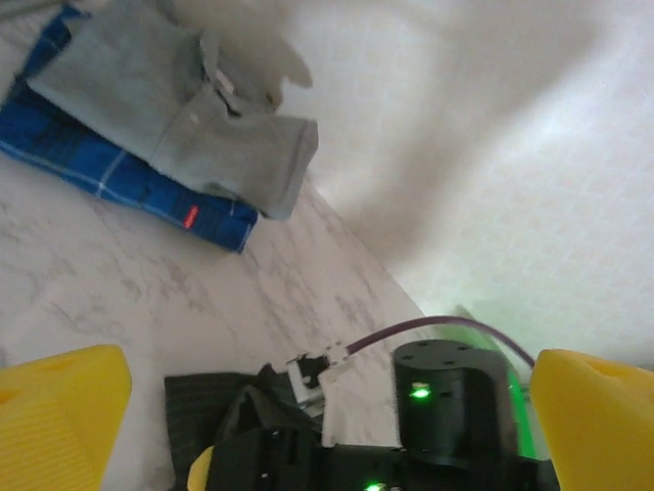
To line up with the blue checked garment located at column 123, row 184, the gripper should sidestep left.
To align with the gripper, the grey-blue shirt located at column 194, row 128 must be shifted in the image frame to the right.
